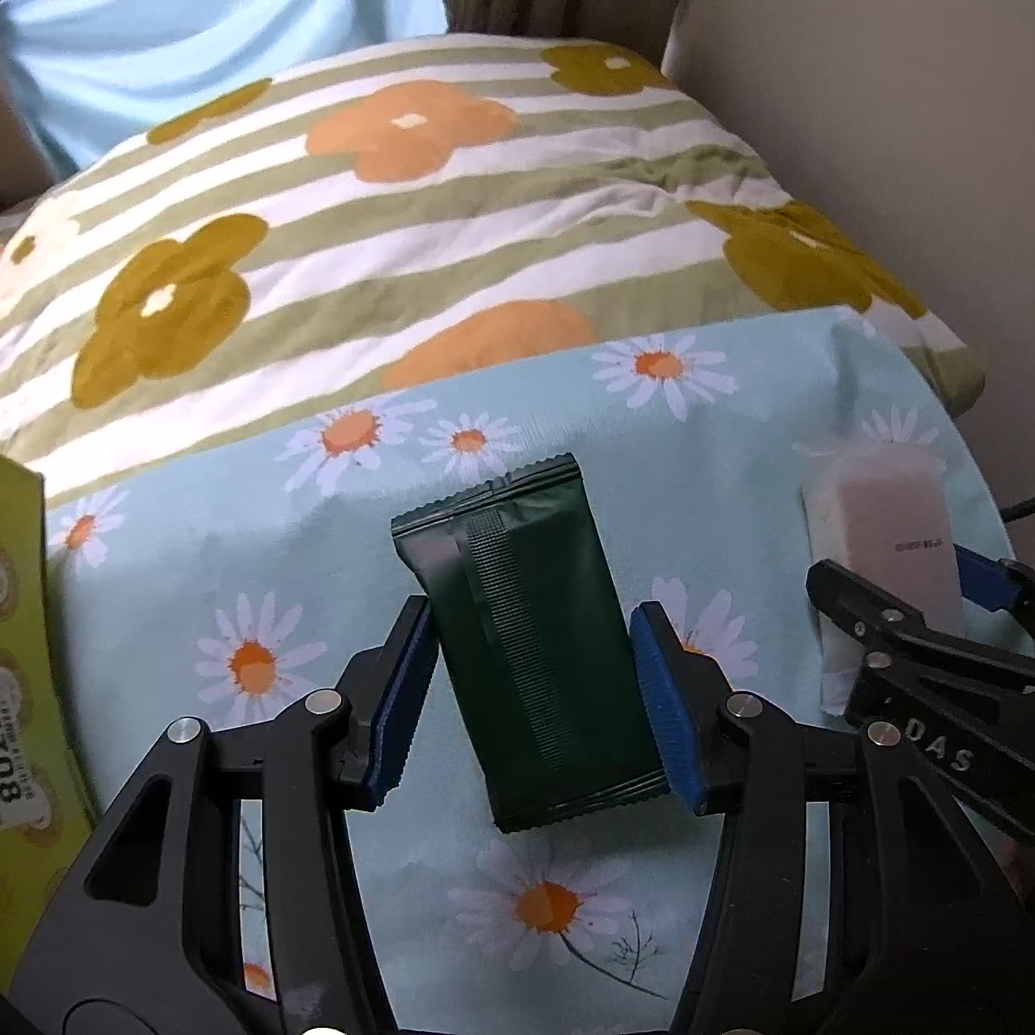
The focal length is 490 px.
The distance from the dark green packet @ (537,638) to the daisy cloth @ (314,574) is 0.090 metres.
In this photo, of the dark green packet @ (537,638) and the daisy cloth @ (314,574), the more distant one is the daisy cloth.
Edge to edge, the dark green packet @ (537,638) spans 0.045 metres.
